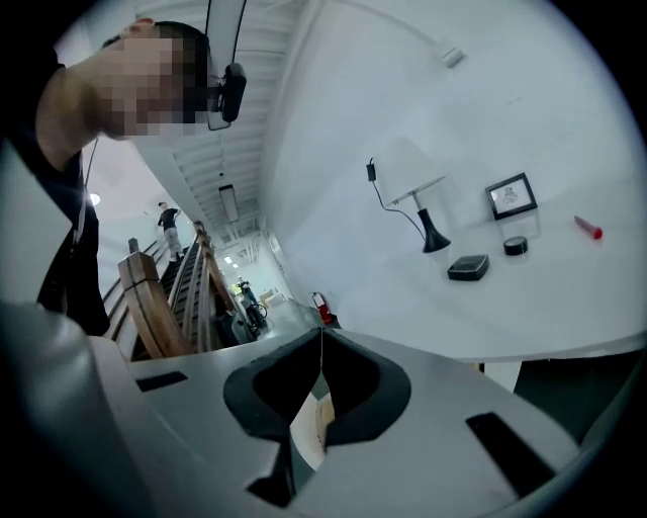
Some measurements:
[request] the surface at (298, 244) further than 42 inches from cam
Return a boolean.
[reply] true
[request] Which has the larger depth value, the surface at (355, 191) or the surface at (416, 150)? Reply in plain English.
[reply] The surface at (355, 191), I'd say.
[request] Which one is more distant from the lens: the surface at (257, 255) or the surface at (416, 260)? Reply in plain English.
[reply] It's the surface at (257, 255).
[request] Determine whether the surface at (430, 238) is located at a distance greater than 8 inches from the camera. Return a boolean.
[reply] true
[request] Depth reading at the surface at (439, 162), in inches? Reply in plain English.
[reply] Close to 17 inches.
